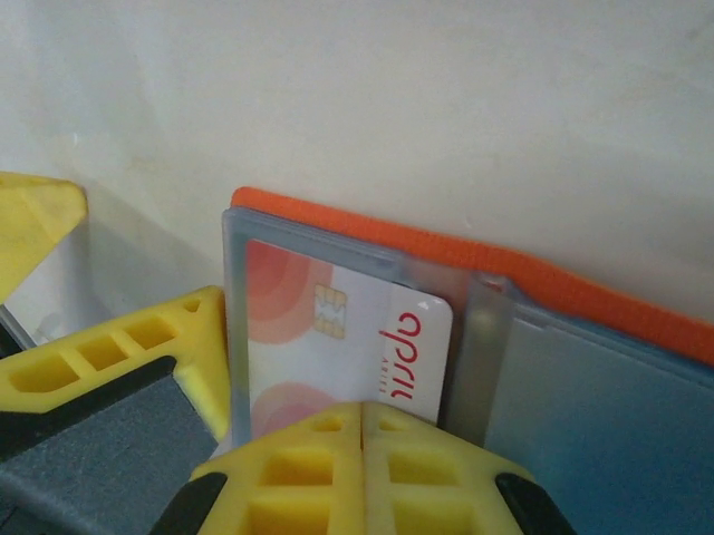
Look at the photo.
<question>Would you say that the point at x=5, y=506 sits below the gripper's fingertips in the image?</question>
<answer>yes</answer>
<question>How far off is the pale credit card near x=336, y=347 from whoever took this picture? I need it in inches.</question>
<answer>~4 inches</answer>
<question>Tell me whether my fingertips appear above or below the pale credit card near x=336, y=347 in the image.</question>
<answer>below</answer>
